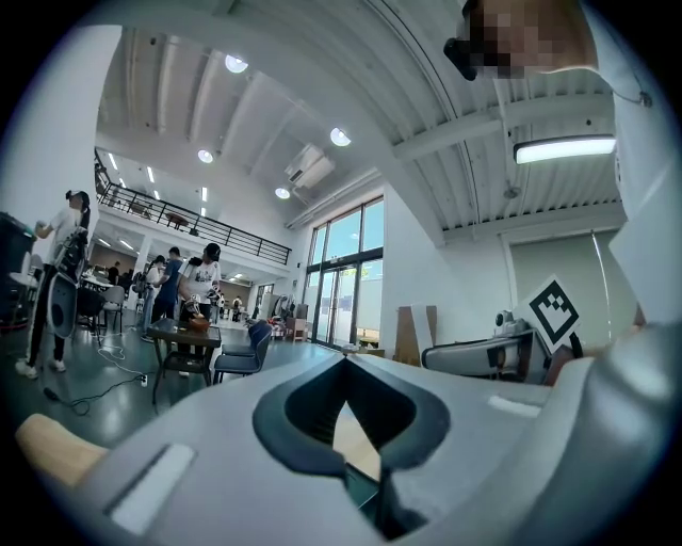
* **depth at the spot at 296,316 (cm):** 516.6
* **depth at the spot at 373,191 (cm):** 403.1
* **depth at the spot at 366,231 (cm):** 439.5
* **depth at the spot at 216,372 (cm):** 98.5
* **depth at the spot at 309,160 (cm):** 392.0
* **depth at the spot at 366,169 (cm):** 403.8
